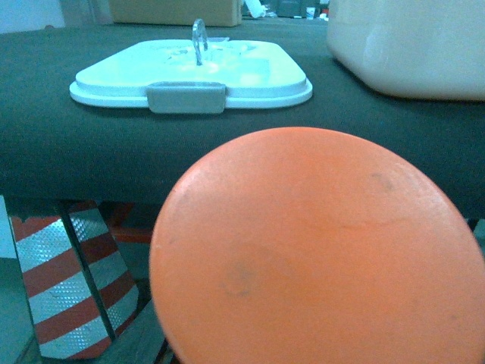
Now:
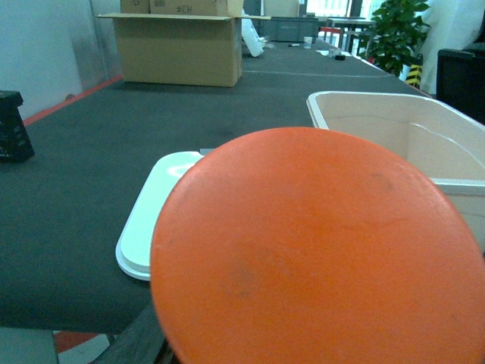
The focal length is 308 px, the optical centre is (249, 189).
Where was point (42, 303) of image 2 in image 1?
out of view
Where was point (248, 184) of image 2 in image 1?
moved
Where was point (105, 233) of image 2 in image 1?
[57, 81]
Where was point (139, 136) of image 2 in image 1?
[121, 42]
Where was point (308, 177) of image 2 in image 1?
moved
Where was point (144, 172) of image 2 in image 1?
hidden
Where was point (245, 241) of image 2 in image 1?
moved
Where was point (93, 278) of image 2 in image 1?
[28, 110]
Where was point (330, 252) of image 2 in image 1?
moved
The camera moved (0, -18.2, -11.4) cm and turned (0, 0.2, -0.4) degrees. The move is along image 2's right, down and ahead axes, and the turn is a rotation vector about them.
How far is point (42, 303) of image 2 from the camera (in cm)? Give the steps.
Same point in image 1: out of view, so can't triangulate
Depth by eye ≈ 35.8 cm
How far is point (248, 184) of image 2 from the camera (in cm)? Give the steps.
Same point in image 1: it moved, so can't triangulate
Depth by eye ≈ 7.6 cm
